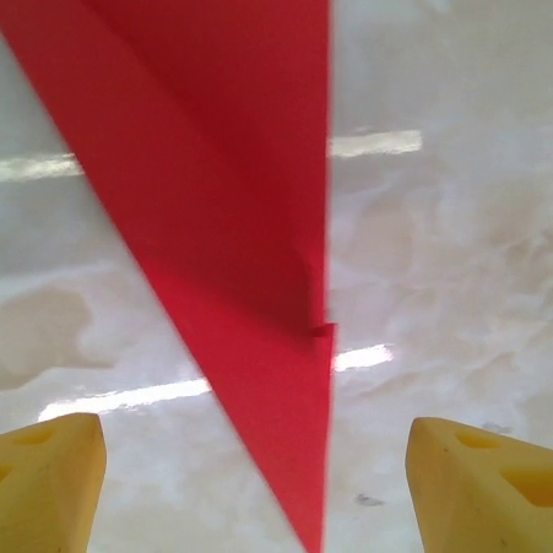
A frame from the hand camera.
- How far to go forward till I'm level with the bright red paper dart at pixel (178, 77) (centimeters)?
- Around 6.1 centimeters to go.
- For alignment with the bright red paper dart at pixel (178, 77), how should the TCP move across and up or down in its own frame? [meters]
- Shift 0.020 meters left and 0.061 meters up.
